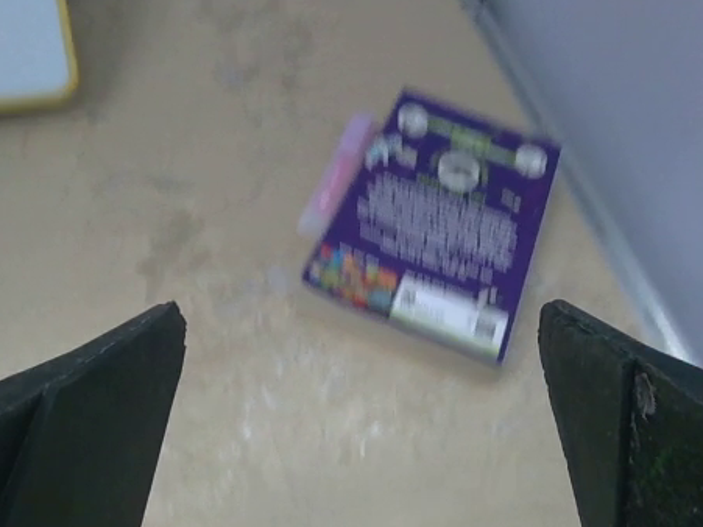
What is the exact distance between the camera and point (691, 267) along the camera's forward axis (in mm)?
413

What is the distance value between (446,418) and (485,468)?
34 millimetres

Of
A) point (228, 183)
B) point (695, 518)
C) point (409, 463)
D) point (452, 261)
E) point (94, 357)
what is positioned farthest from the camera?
point (228, 183)

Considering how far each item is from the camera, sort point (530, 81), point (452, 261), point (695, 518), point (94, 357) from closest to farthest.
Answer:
point (695, 518), point (94, 357), point (452, 261), point (530, 81)

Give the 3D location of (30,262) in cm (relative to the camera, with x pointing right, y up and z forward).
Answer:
(-20.9, 0.1, 39.8)

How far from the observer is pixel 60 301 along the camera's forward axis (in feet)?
1.26

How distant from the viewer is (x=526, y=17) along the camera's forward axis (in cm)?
58.4

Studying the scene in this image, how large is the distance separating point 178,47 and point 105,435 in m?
0.49

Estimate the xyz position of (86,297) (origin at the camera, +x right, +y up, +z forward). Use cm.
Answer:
(-16.7, -2.1, 38.7)

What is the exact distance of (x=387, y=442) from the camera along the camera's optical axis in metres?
0.34

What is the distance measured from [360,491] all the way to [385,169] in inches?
8.45

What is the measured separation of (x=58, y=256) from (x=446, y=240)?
0.837 ft

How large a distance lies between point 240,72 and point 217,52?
0.04 meters

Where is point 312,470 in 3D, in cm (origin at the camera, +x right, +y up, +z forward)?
(-2.1, -11.2, 33.4)

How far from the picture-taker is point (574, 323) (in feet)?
0.41

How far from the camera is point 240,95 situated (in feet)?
1.64

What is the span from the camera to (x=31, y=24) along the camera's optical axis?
0.45 metres

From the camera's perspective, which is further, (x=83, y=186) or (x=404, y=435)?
(x=83, y=186)

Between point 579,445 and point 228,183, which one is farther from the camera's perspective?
point 228,183

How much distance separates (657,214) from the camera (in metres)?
0.44

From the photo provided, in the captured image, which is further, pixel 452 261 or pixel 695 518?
pixel 452 261

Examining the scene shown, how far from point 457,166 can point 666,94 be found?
150mm

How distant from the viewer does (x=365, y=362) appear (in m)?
0.37
